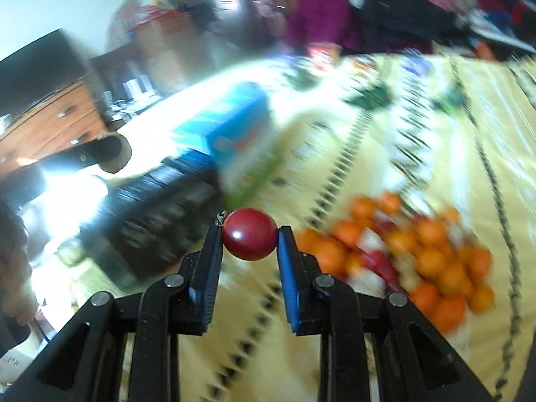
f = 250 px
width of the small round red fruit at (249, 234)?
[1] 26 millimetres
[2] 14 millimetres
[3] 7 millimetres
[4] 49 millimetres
[1] 26 millimetres
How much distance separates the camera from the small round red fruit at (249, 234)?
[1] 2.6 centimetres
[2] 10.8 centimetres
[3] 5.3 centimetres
[2] 10.8 centimetres
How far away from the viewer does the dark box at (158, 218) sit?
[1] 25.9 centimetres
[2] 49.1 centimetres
[1] 25.9 centimetres
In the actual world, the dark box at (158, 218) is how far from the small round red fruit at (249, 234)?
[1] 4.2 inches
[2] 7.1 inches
[2] 7.1 inches
